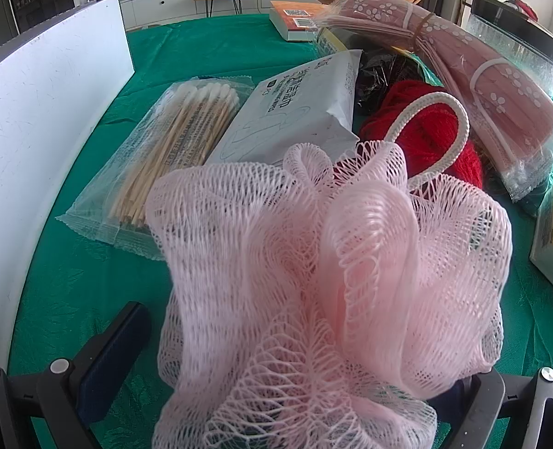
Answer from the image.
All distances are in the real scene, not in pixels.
How far is the spot at pixel x=324, y=18 away from the spot at pixel x=156, y=60? A rough figure will do. Write numbers in words.
two hundred seven millimetres
How far is the spot at pixel x=156, y=60 from me, looking through this camera? A rough figure will do. Write numbers in words.
two hundred seventy-four millimetres
How far from the camera would you say the spot at pixel x=43, y=155 is? A rough figure will do. Write numbers in words.
one hundred thirty-two millimetres
If I'm looking through this camera, how far away is the spot at pixel x=434, y=334? A rough figure will do. Write numbers in words.
fifty-eight millimetres
